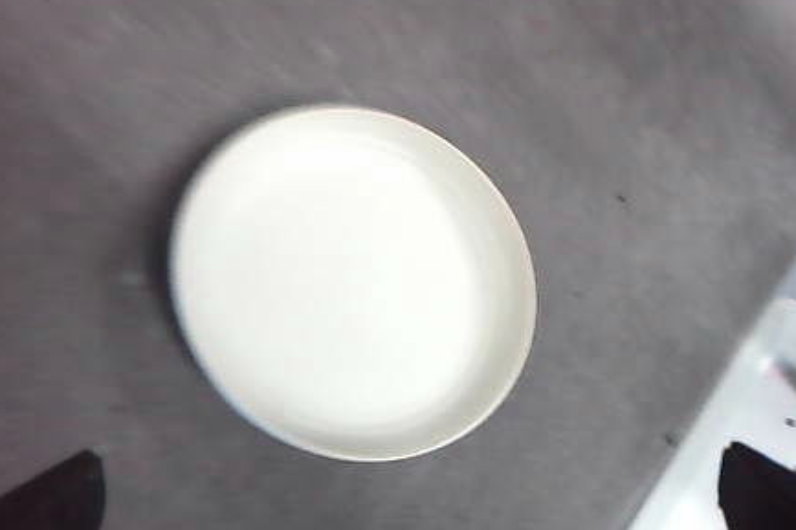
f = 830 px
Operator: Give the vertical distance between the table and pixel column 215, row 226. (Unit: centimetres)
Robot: 1.7 centimeters
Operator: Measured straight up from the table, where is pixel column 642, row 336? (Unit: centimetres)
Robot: 0.0 centimeters
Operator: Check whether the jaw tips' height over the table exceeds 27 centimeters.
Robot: Yes
